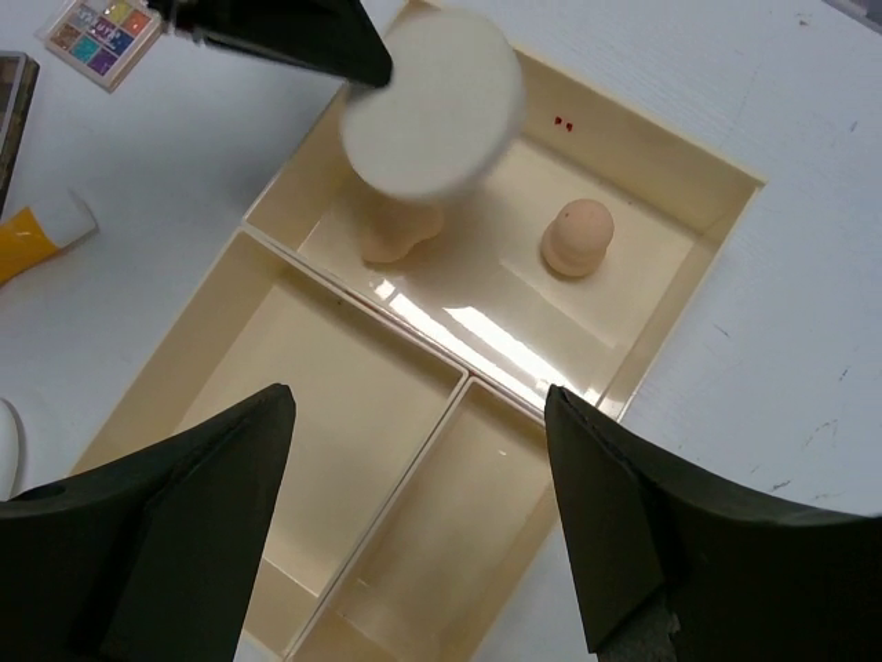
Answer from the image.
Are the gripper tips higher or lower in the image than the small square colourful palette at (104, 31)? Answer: Lower
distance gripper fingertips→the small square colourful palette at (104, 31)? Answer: About 42.5 cm
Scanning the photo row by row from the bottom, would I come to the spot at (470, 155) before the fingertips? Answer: No
